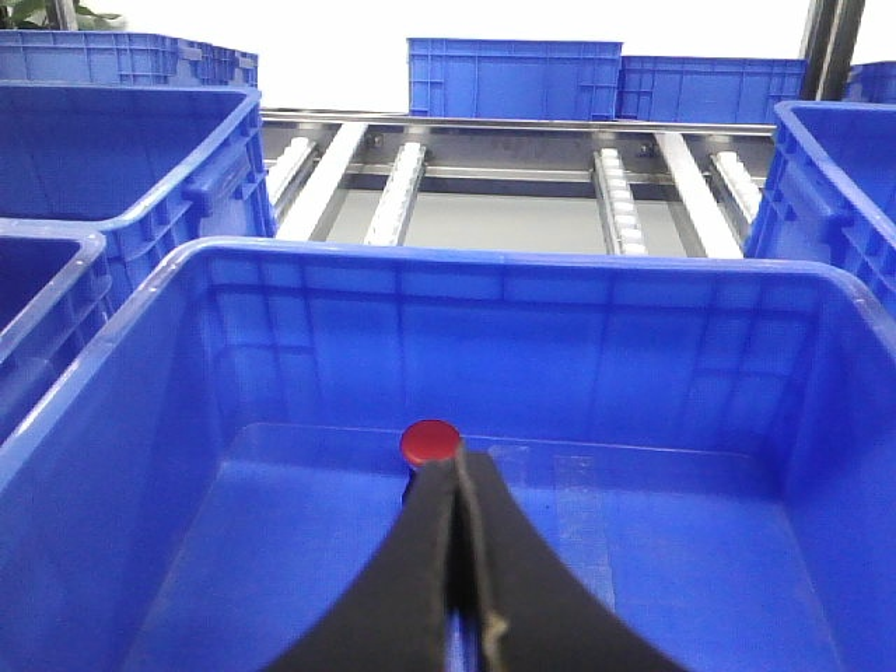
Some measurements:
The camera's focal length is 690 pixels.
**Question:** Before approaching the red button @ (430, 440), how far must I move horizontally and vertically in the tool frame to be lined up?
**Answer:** left 1.3 cm and down 15.1 cm

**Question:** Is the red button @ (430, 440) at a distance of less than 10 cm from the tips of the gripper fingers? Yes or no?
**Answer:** no

